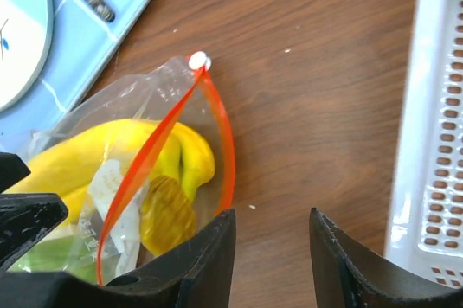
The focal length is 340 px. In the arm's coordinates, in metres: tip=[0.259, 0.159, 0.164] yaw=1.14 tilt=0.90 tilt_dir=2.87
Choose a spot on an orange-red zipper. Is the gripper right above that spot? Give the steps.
Orange-red zipper: at (226, 149)
Spot straight below the gripper: (307, 197)
Offset right in the picture ≈ -0.069 m
Offset up in the picture ≈ 0.043 m
Picture right, in the arm's axes = (cos(yaw), sin(yaw)) = (cos(1.14), sin(1.14)) = (0.418, 0.909)
Picture up, in the arm's axes = (-sin(yaw), cos(yaw)) = (-0.909, 0.418)
Move = offset right × picture right + offset up × picture up = -0.069 × (0.418, 0.909) + 0.043 × (-0.909, 0.418) = (-0.068, -0.045) m
Target = tip + move = (0.259, 0.159) + (-0.068, -0.045) = (0.191, 0.114) m
Length of the move = √((-0.068)² + (-0.045)²) = 0.082 m
Lined up (within 0.02 m)? 0.082 ≥ 0.02, so no
